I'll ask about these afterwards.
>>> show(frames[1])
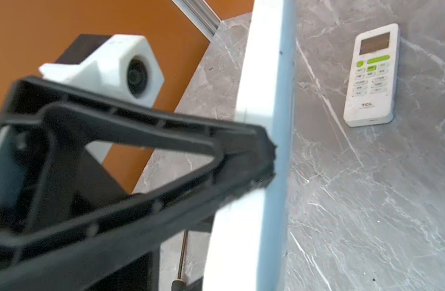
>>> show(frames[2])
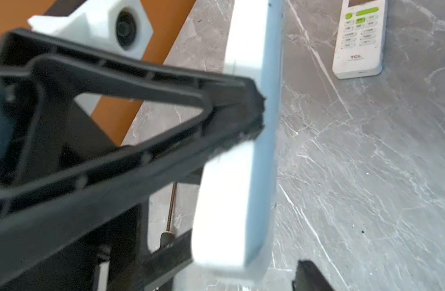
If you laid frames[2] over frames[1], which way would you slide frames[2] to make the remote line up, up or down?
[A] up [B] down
B
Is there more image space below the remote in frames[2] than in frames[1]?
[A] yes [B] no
A
